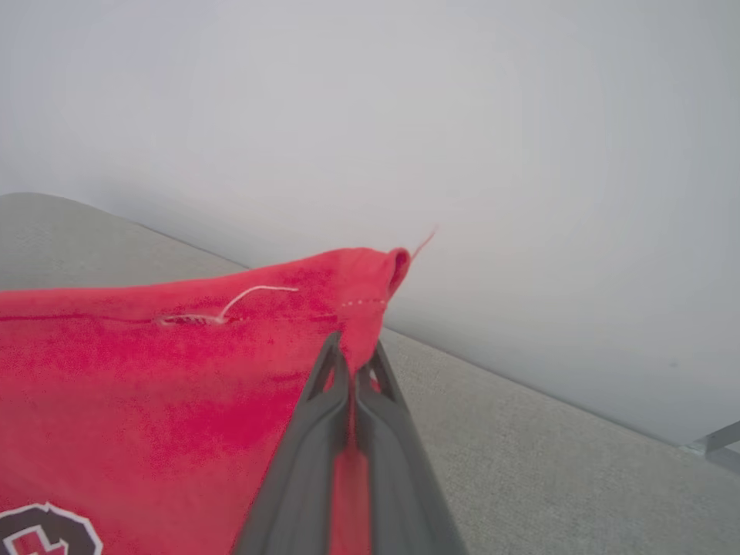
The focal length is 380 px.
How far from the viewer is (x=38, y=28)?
33.4cm

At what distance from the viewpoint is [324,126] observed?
0.32 metres

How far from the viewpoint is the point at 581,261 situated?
13.46 inches

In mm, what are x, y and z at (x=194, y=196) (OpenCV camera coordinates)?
(-209, -96, 443)

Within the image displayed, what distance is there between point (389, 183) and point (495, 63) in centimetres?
12.9

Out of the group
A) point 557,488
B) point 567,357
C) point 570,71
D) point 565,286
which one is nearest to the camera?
point 570,71

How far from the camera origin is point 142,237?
460mm

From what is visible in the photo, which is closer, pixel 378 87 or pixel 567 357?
pixel 378 87

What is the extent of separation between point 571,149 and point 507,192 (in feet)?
0.18

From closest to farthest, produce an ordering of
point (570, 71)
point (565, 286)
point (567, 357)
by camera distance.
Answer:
point (570, 71) → point (565, 286) → point (567, 357)

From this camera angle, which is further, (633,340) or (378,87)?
(633,340)

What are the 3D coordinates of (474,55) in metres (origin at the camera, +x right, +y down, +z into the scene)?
(0.066, -0.142, 0.244)

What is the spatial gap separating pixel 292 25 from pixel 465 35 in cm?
12.1

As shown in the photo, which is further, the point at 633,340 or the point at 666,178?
the point at 633,340

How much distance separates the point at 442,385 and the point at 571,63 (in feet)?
0.84

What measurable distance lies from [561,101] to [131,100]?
1.262 feet

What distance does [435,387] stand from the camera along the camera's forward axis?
0.34 meters

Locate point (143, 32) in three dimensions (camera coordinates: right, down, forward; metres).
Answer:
(-0.191, -0.208, 0.305)

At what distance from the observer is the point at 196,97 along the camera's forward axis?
33.8cm

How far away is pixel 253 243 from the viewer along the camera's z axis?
47.4cm

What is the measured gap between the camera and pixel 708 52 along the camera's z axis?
0.21 meters

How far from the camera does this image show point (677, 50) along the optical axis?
210mm

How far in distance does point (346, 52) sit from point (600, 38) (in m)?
0.16
